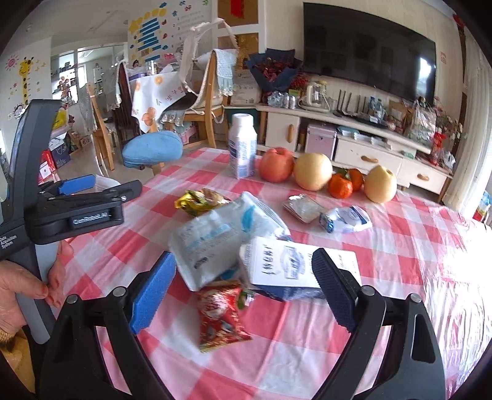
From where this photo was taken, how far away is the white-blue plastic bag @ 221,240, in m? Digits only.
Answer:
0.21
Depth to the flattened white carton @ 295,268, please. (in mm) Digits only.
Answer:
167
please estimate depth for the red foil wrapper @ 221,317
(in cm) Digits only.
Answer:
15
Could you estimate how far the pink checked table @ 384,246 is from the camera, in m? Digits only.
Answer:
0.24
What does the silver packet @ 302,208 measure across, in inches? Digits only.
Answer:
2
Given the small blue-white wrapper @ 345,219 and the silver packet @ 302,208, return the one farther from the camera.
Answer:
silver packet
